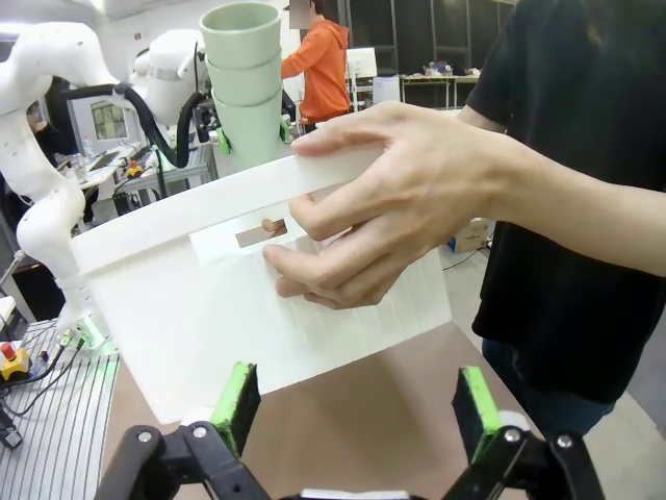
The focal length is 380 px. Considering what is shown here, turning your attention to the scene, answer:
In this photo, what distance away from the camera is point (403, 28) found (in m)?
4.981

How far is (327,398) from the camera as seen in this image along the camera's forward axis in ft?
1.701

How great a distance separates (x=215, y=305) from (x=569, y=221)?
247mm

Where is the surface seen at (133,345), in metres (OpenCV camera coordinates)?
(-0.145, 0.061, 0.242)

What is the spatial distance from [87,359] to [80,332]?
0.071 metres

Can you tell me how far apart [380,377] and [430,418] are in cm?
10.3

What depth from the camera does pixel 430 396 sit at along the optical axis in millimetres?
502

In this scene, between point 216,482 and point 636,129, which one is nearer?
point 216,482

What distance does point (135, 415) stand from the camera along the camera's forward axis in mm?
500

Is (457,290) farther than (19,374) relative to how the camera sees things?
Yes

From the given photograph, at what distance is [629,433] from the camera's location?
114.9 centimetres

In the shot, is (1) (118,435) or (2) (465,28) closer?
(1) (118,435)

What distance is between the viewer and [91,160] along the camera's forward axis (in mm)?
2537

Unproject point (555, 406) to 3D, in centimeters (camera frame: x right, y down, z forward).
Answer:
(37.1, 24.3, 51.7)

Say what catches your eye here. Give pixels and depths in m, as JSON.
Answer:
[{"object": "cups", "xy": [244, 83], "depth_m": 0.379}, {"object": "basket", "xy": [186, 301], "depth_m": 0.246}]

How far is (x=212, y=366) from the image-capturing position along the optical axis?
0.260 meters

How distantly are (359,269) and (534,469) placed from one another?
14.5 centimetres

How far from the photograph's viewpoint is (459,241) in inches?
99.49
